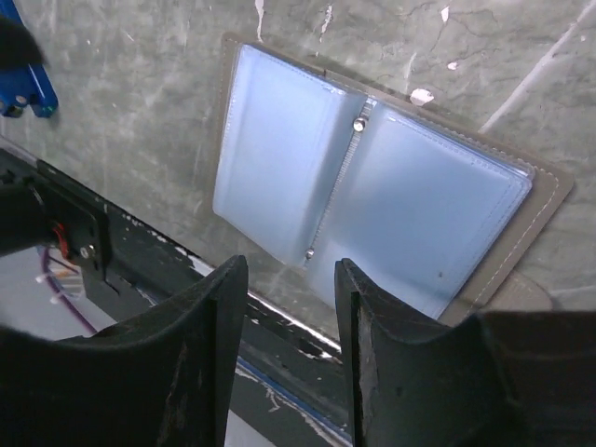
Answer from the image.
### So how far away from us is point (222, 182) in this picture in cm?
20.3

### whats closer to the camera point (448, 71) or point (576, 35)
point (576, 35)

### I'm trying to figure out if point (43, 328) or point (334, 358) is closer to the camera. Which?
point (334, 358)

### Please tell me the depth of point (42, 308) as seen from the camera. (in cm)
43.7

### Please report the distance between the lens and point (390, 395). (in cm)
6.7

